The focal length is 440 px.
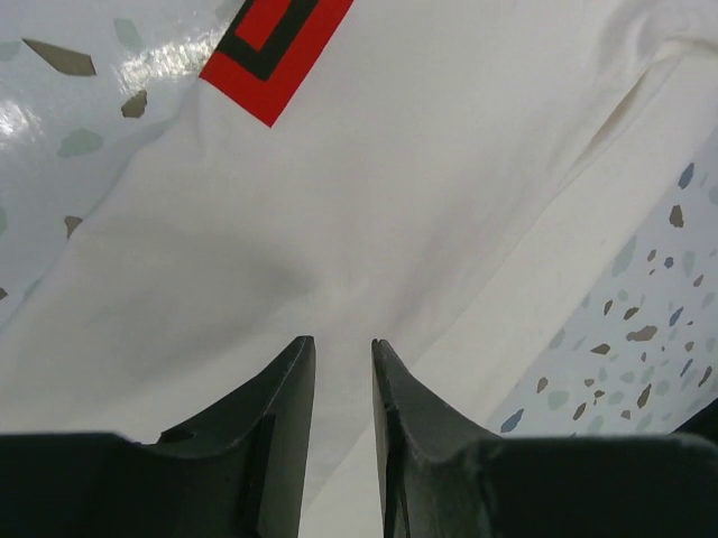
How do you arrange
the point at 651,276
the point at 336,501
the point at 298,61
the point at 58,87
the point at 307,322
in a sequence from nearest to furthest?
the point at 58,87 → the point at 298,61 → the point at 307,322 → the point at 336,501 → the point at 651,276

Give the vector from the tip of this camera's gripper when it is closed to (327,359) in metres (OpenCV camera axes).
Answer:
(-0.010, 0.016, 0.058)

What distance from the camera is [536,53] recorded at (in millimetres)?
199

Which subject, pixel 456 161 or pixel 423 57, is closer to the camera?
pixel 423 57

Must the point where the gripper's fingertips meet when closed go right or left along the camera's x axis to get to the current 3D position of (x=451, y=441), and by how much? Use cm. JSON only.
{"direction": "right", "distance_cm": 2.1}

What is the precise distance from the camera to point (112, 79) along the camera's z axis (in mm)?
140

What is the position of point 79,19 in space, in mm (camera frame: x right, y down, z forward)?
(-88, -78, 133)

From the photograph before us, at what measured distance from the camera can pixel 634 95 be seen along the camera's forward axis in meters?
0.230

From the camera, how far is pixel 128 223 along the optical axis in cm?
15.5

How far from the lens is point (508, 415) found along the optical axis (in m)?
0.271

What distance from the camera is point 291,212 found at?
0.582ft

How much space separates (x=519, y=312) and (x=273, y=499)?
196mm

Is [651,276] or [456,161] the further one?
[651,276]

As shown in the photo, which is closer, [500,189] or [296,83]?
[296,83]

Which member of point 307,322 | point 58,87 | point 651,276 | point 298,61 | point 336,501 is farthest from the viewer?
point 651,276

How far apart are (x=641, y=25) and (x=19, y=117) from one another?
0.271m

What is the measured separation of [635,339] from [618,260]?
7.0cm

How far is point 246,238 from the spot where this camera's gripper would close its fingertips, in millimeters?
60

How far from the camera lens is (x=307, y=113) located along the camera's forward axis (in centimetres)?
16.8

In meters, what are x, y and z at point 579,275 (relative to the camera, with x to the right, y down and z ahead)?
(0.126, 0.001, 0.257)

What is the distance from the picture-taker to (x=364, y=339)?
21.1 centimetres

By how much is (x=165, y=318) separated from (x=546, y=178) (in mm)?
192

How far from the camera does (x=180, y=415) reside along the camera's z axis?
0.186 metres

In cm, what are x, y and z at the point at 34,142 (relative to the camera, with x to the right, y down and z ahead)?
(-10.6, -4.1, 13.8)

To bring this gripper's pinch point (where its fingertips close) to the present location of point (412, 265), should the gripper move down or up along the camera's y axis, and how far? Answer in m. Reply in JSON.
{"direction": "up", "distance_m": 0.028}

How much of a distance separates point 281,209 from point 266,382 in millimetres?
92

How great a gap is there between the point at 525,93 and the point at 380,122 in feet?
0.248
